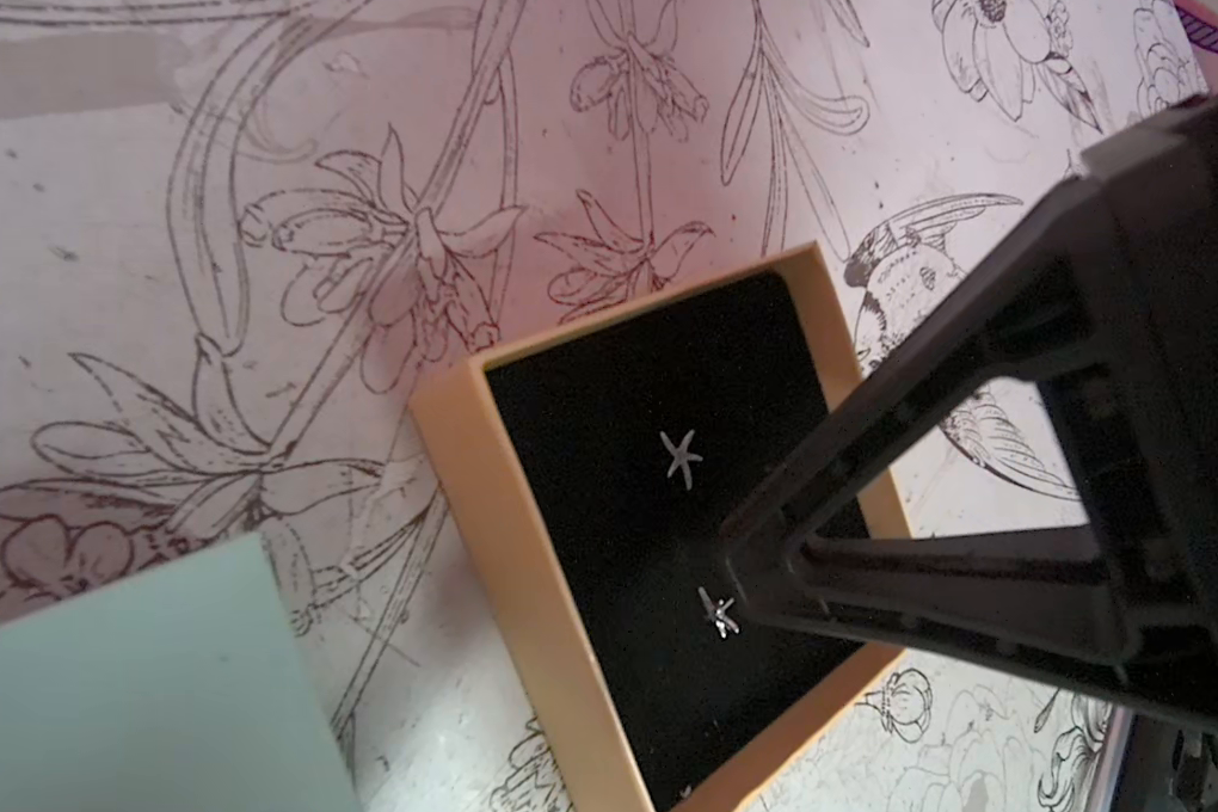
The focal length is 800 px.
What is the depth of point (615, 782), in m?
0.146
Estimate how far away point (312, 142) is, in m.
0.145
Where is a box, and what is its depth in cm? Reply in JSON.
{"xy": [603, 434], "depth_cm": 14.8}
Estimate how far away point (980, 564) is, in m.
0.129
